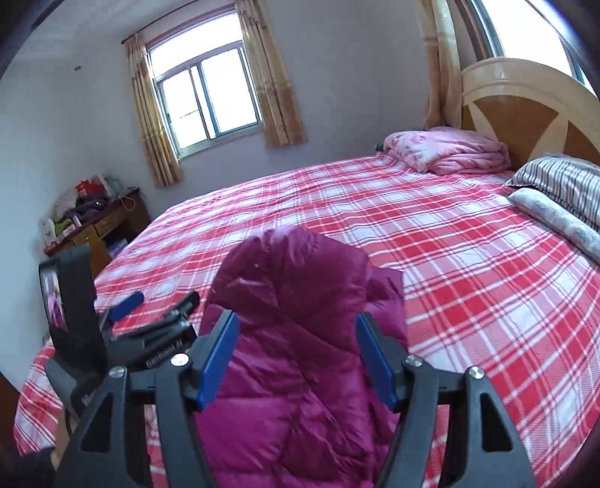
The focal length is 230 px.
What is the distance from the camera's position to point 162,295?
1.564 ft

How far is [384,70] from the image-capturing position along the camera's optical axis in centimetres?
149.6

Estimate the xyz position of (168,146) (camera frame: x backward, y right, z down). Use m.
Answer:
(-1.881, -1.264, -1.103)

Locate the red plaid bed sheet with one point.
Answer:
(469,282)

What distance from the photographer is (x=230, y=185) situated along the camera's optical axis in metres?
2.17

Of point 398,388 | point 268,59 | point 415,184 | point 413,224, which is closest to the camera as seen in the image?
point 398,388

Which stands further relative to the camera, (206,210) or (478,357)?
(206,210)

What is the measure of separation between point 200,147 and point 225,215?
1656 millimetres

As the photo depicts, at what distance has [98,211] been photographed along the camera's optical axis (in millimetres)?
1515

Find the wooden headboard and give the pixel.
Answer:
(525, 113)

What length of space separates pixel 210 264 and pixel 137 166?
91.66 inches

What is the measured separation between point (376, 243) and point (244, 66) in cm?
220.7

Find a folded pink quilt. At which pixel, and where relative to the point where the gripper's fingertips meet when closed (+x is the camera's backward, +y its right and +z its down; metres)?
[450, 150], offset (-0.557, 0.624, -0.457)

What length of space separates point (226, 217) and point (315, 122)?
60.80 inches

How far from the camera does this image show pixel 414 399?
5.3 centimetres

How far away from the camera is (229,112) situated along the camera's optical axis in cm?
187.8

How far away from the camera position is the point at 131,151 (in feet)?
6.19

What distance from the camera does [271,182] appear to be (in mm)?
1162

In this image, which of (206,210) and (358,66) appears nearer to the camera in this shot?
(206,210)

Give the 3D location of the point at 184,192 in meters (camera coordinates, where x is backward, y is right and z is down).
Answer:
(-2.177, -1.157, -0.682)
